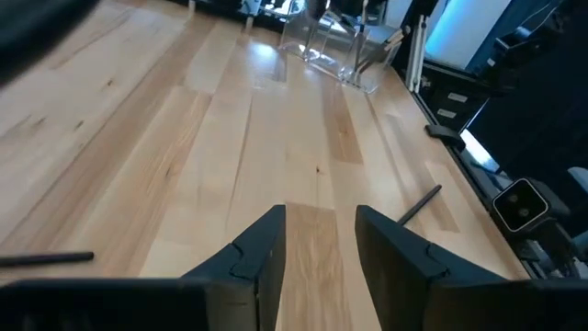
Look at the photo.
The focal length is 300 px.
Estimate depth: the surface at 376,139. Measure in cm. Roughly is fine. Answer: 38 centimetres or so.
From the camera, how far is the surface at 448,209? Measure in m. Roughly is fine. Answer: Estimated at 0.31 metres.
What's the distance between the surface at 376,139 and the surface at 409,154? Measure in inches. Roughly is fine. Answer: Roughly 2 inches in a straight line.
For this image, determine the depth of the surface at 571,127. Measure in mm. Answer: Maybe 1793 millimetres.
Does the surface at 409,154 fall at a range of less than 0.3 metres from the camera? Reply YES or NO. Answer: NO
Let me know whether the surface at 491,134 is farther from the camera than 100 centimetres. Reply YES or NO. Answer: YES
